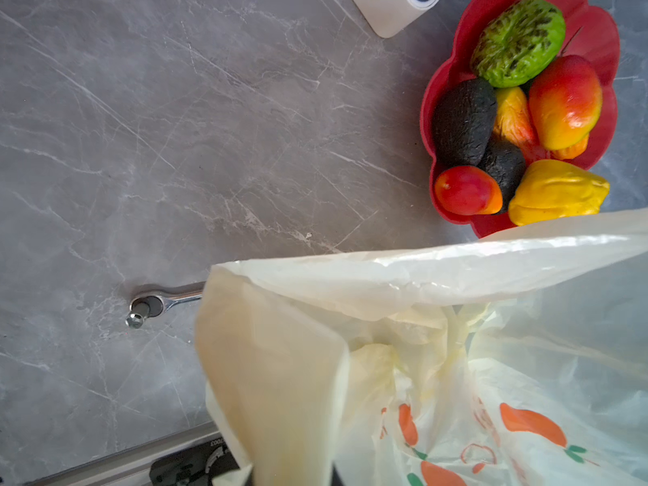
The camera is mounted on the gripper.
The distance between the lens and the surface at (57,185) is 22.8 cm.
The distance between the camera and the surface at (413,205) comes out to 35.5 cm.
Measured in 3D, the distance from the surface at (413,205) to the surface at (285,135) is 17.8 cm.
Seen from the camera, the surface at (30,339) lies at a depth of 25.1 cm.
